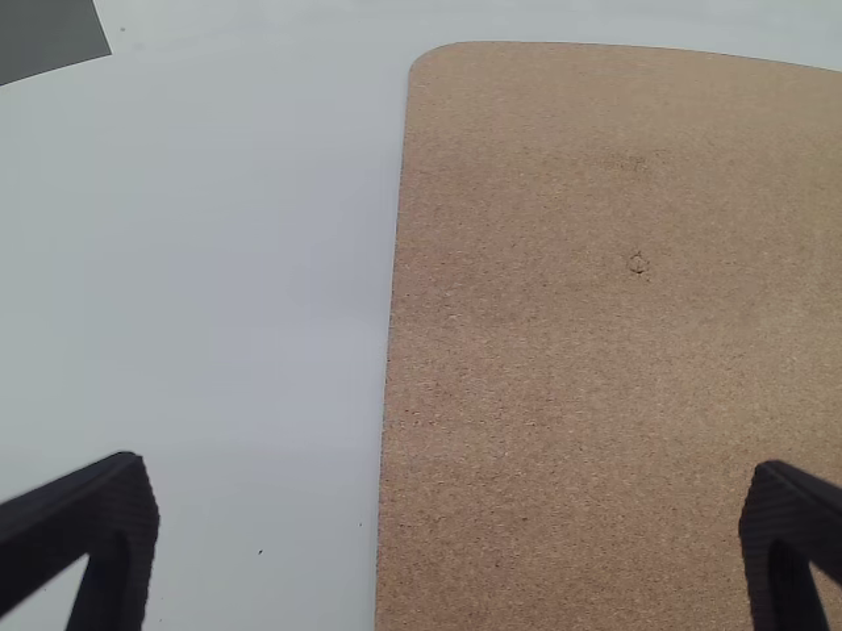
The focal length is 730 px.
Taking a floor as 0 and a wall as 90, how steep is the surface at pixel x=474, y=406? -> Approx. 1°.
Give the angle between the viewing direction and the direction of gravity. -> Approx. 33°.
